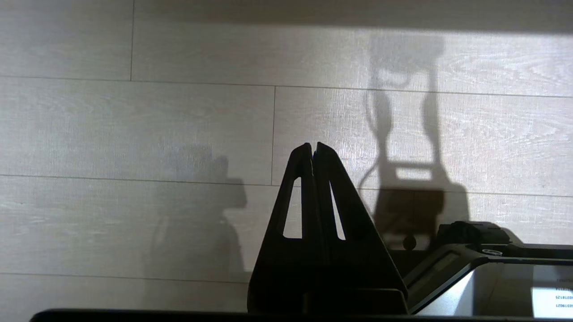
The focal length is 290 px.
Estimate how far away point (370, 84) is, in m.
0.57
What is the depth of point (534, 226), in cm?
56.8
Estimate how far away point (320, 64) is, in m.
0.57
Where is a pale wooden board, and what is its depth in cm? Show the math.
Pixel: (88, 129)
Endpoints: (133, 179), (137, 83)
Apparent size = √((137 - 133)² + (179 - 83)²) = 96 px
Physical size ≈ 19.0 cm
Depth = focal length · physical size / apparent size = 290 · 19.0 / 96 = 57.4 cm
